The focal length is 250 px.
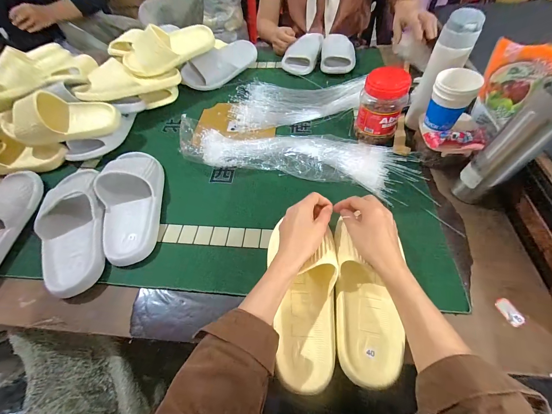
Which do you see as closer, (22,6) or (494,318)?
(494,318)

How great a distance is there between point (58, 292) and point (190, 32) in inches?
27.69

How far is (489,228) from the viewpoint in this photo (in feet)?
1.451

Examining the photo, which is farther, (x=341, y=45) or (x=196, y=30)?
(x=341, y=45)

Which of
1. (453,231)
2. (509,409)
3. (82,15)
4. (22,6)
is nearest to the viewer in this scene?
(509,409)

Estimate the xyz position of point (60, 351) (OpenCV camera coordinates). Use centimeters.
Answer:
(-38.5, 25.8, 44.1)

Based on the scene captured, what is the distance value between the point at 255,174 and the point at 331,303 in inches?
12.39

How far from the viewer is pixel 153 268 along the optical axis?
43.5 cm

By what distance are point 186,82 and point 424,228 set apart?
0.742 m

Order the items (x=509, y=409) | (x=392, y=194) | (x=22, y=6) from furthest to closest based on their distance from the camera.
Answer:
1. (x=22, y=6)
2. (x=392, y=194)
3. (x=509, y=409)

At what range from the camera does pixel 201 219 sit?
519 mm

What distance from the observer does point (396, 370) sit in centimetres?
30.5

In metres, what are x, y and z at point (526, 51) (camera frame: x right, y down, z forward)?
(0.396, -0.246, 0.390)

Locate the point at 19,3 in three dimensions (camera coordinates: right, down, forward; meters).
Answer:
(-1.094, -0.867, 1.052)

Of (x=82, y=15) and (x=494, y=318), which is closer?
(x=494, y=318)

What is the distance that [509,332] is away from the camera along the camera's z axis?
34.9 centimetres

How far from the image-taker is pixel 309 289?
1.250 ft

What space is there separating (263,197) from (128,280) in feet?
0.960

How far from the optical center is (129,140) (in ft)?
2.253

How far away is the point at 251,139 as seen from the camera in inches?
22.60

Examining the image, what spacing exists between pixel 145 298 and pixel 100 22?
174.5cm

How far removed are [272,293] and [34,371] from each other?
1.423 feet

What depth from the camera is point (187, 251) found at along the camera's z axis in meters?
0.446
